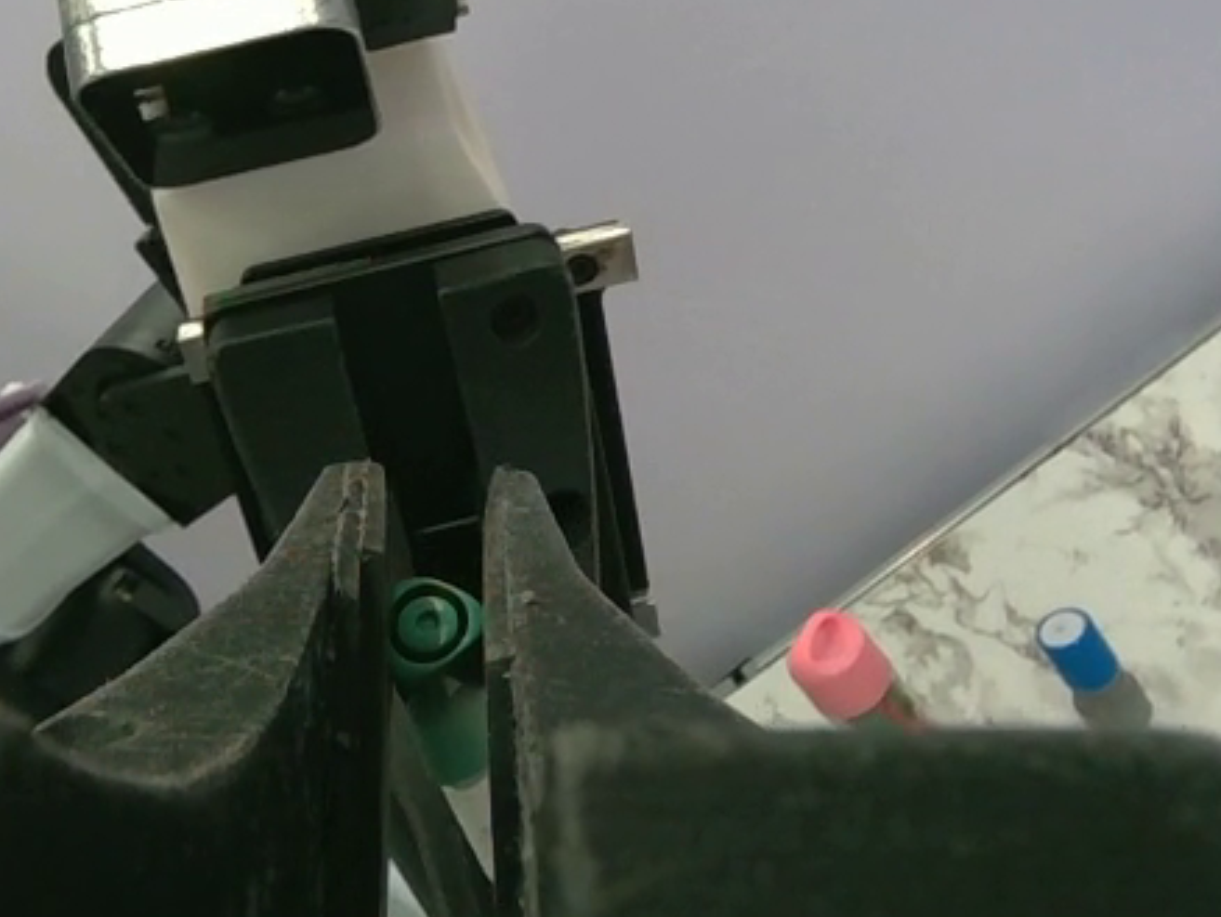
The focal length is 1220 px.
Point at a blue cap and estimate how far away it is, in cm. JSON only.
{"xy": [1074, 642], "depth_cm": 56.8}
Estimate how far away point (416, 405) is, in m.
0.204
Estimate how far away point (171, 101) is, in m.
0.175
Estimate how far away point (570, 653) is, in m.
0.087
